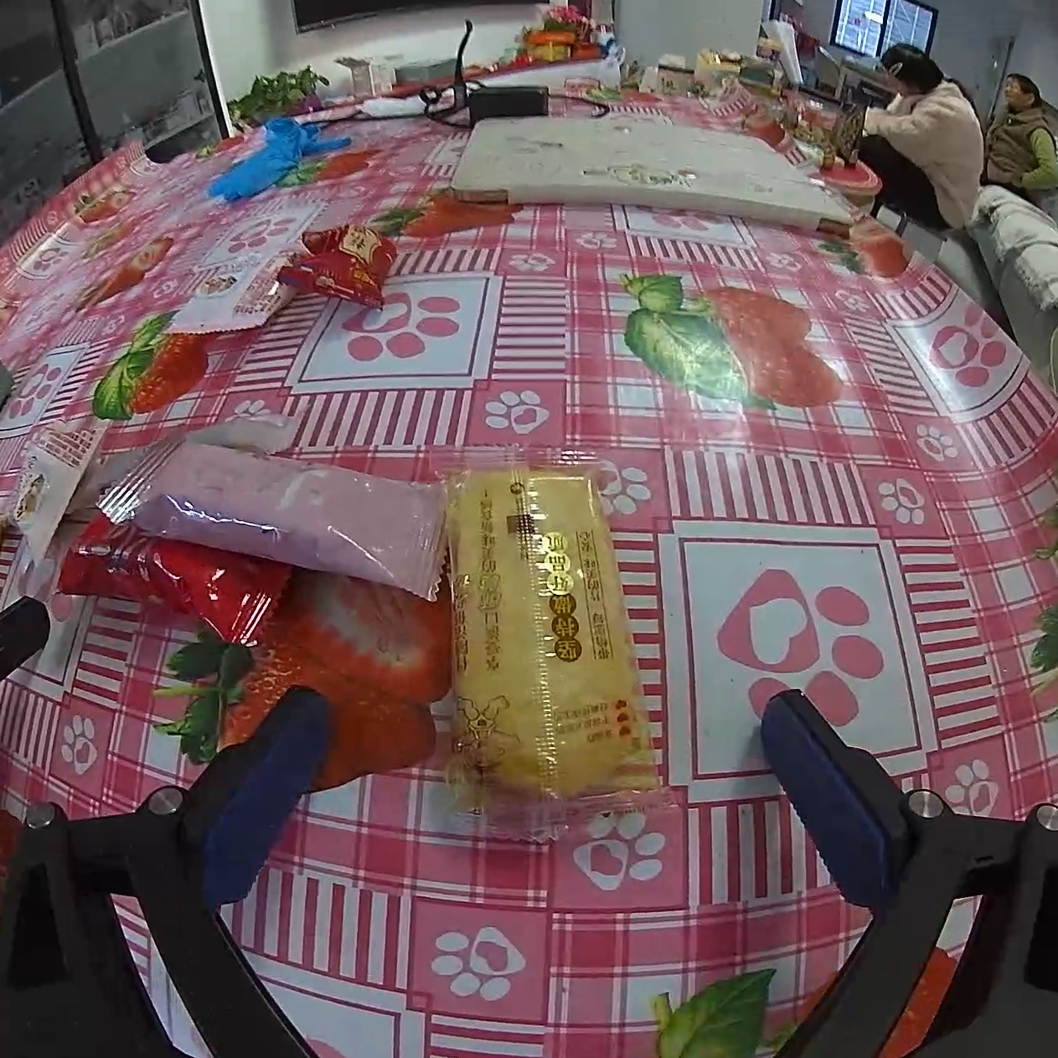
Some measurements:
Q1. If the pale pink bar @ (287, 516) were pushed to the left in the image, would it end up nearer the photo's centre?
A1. No.

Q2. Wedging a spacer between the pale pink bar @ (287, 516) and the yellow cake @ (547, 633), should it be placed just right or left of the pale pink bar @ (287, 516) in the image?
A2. Right.

